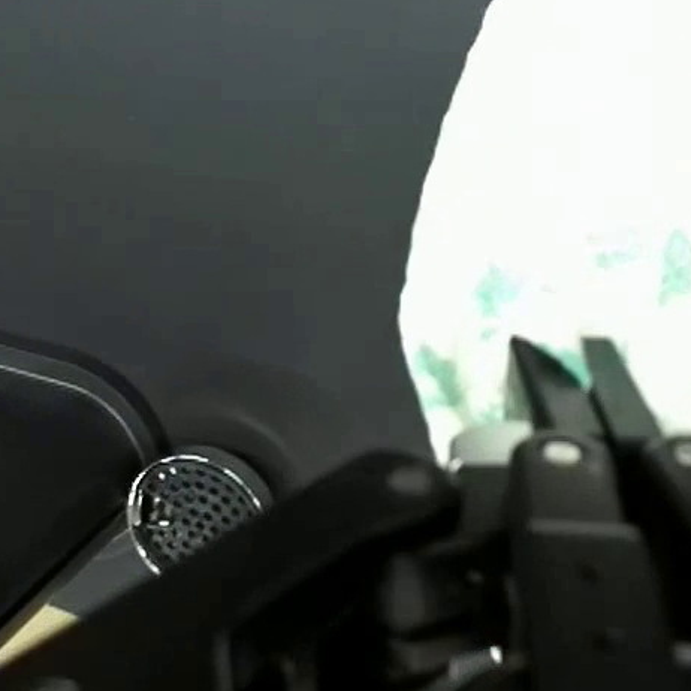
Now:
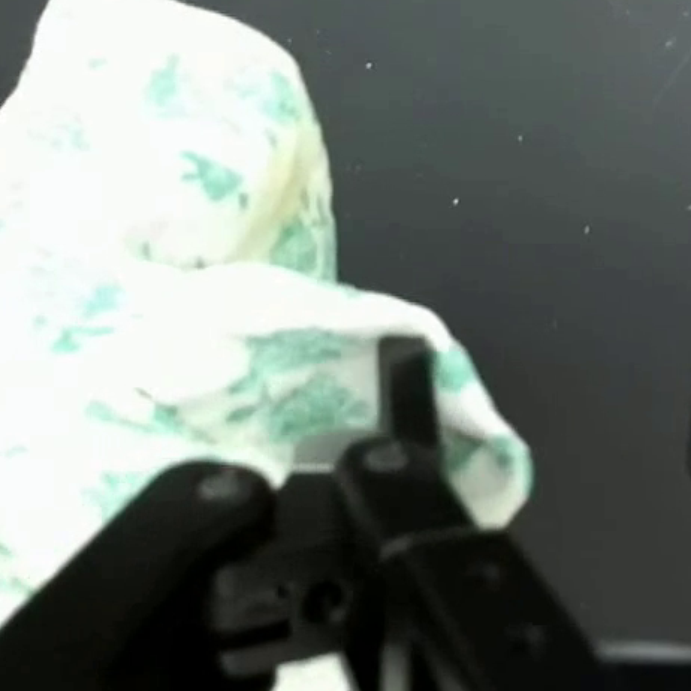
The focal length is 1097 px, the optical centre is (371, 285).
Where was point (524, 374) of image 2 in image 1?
out of view
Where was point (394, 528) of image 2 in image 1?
on the gripper
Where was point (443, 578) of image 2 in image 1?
on the gripper
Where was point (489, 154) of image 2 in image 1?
out of view
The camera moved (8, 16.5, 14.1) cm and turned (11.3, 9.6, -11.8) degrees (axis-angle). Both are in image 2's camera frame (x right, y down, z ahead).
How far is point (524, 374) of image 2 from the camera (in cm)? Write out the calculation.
In image 1: out of view, so can't triangulate
Depth by eye ~ 38.1 cm
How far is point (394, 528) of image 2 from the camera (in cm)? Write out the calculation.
In image 1: it moves with the camera, so can't triangulate
Depth by eye ~ 11.0 cm
